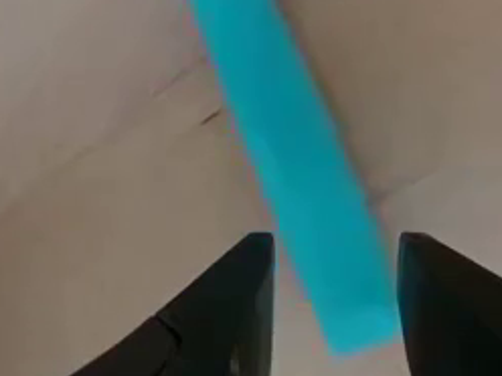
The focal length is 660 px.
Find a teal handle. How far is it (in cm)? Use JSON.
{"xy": [330, 233], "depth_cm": 14.0}
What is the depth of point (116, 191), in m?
0.146
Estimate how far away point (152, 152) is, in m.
0.143
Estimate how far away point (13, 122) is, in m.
0.142
